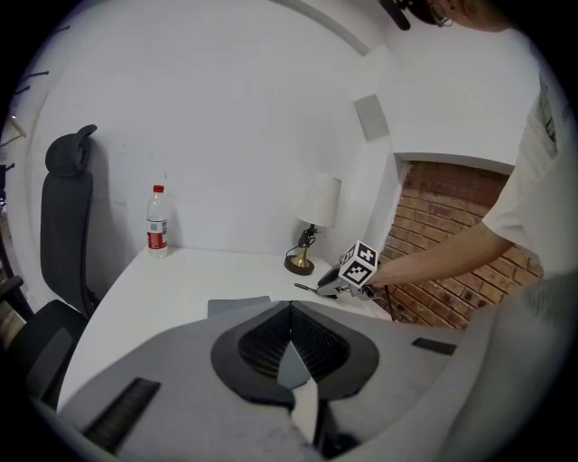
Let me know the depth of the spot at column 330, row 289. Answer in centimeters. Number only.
38.4
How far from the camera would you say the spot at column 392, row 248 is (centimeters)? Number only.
67.3
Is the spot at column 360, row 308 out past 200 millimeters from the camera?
yes
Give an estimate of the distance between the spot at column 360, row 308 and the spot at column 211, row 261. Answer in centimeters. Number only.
54.4
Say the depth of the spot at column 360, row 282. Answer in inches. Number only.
11.8
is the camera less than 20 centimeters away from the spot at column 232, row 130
no
